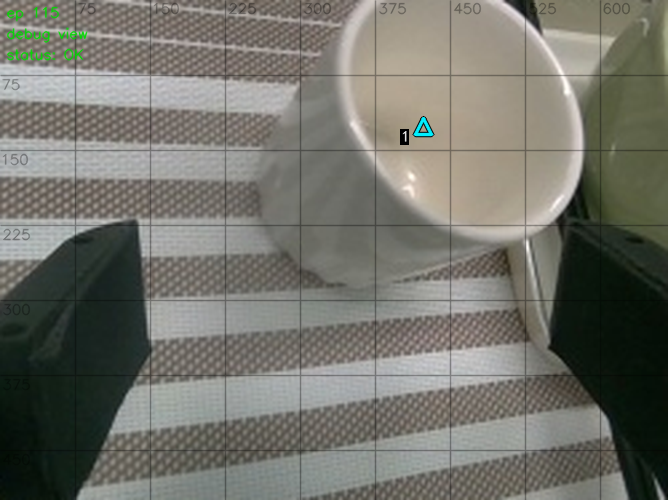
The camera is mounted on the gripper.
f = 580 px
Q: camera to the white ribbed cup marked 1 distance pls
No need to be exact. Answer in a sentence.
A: It's roughly 0.18 meters from the lens.
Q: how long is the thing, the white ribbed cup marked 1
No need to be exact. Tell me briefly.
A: About 0.08 meters.
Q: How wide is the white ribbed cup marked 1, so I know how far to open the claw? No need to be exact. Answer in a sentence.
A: That'd be about 0.06 meters.
